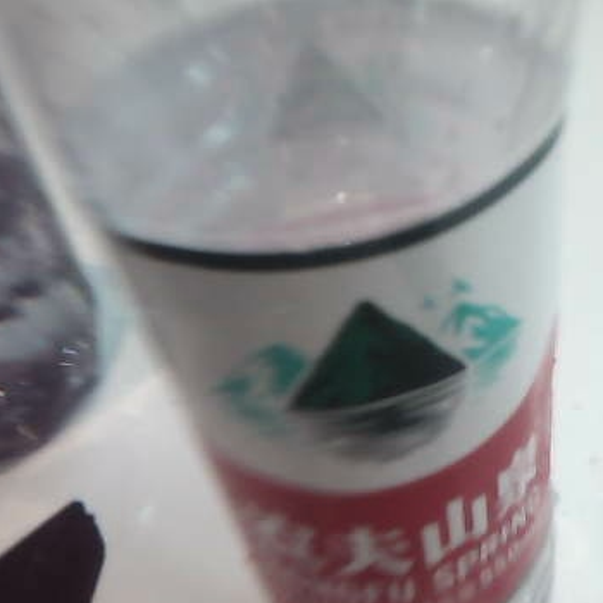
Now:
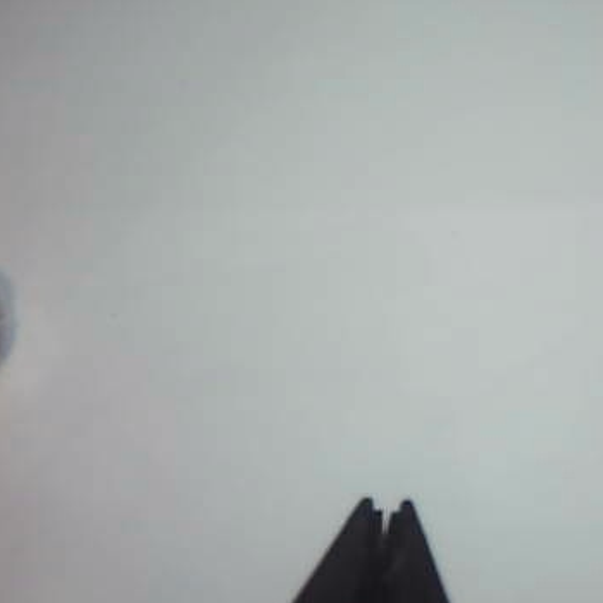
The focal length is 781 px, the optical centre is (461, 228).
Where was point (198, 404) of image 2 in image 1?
out of view
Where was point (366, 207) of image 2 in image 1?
out of view
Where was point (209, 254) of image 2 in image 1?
out of view
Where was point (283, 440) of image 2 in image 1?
out of view
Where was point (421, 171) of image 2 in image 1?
out of view
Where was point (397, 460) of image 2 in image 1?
out of view
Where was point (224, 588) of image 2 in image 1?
out of view
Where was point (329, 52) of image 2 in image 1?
out of view
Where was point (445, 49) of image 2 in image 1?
out of view
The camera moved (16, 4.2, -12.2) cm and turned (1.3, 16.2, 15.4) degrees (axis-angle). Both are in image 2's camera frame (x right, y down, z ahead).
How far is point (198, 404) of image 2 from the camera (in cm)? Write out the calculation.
Same point in image 1: out of view, so can't triangulate
Estimated depth ≈ 26.3 cm
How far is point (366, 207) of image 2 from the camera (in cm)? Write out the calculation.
Same point in image 1: out of view, so can't triangulate
Estimated depth ≈ 34.2 cm
